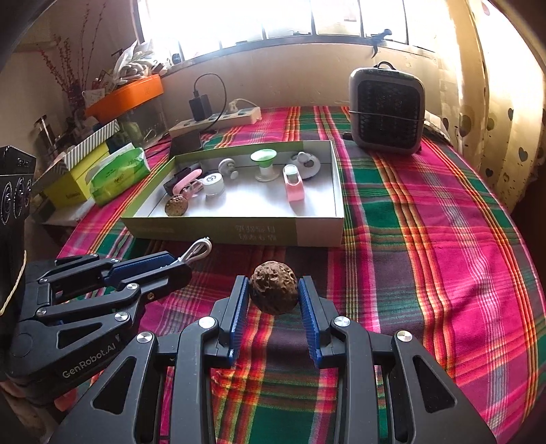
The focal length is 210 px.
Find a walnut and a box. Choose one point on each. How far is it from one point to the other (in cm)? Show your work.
Walnut: pixel (273, 284), depth ≈ 10.8 cm
Box: pixel (270, 222), depth ≈ 16.7 cm
Difference across the image ≈ 3.4 cm
Depth difference = 16.7 − 10.8 = 5.9 cm
Distance = √(difference across the image² + depth difference²) = √(3.4² + 5.9²) = 6.8 cm
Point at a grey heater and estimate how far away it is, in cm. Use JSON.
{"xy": [385, 99], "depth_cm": 22.1}
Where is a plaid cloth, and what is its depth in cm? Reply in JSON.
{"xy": [431, 259], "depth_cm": 14.9}
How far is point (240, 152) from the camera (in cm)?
28.0
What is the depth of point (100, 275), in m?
0.12
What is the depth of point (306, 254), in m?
0.18
